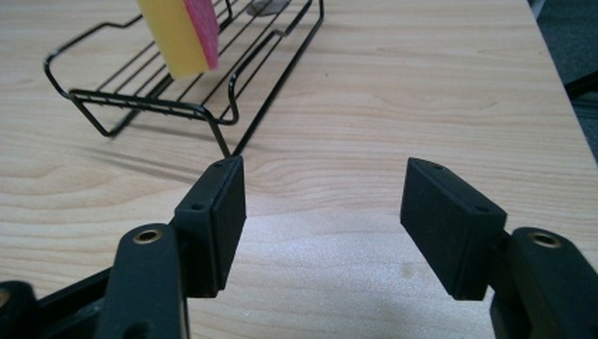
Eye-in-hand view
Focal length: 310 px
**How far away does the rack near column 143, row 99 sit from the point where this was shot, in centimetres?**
17.3 cm

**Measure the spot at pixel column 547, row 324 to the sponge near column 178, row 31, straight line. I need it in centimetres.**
20.1 cm

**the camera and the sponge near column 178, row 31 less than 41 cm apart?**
Yes

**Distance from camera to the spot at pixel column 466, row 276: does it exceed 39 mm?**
Yes

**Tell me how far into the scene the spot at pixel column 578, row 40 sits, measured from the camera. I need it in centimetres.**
126.9 cm

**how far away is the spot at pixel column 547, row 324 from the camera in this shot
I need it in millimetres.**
49 mm

